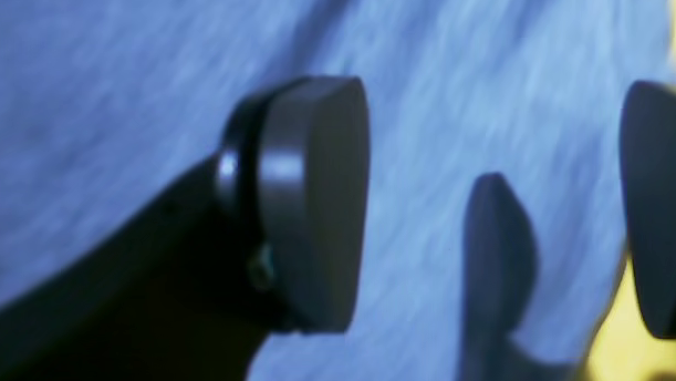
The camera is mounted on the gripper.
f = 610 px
Which is closer to the camera if you compare pixel (466, 210) and pixel (188, 319)?
[A] pixel (188, 319)
[B] pixel (466, 210)
A
Estimate the distance from the camera to pixel (287, 44).
[A] 8.7 cm
[B] 5.4 cm
[C] 22.8 cm
[D] 14.1 cm
C
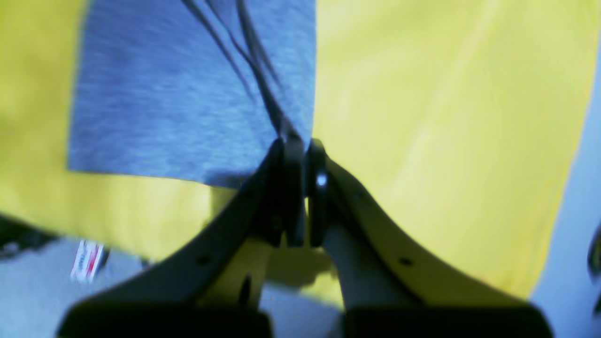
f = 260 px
Which is closer to the camera if you compare pixel (306, 324) and the grey fabric located at (188, 94)?
[A] pixel (306, 324)
[B] the grey fabric located at (188, 94)
B
Estimate the distance from the camera to pixel (77, 113).
[A] 27.2 cm
[B] 6.7 cm
[C] 13.5 cm
C
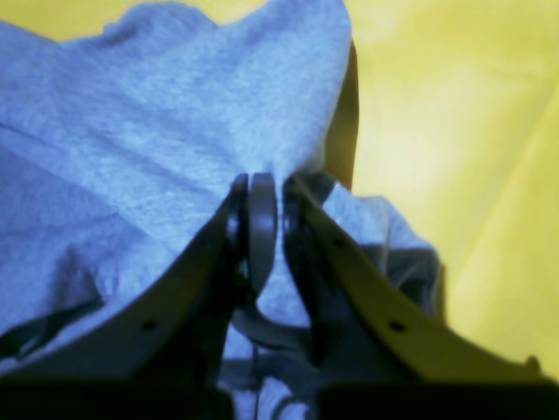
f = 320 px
Estimate the distance from the camera to the table located at (507, 146).
[A] 17.9 cm
[B] 178.1 cm
[C] 82.8 cm
[D] 38.5 cm
A
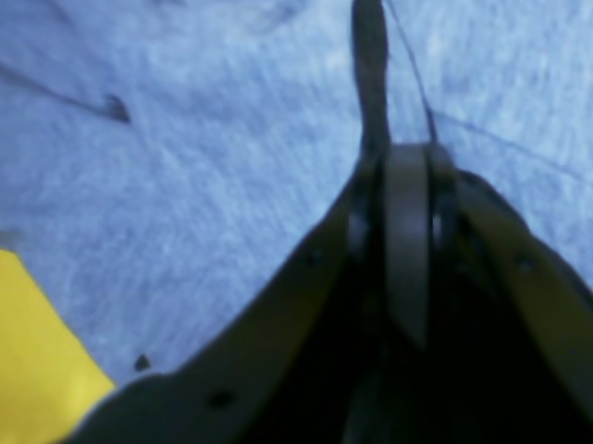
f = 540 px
Estimate the distance from the camera to pixel (112, 244).
[A] 40.5 cm
[B] 20.5 cm
B
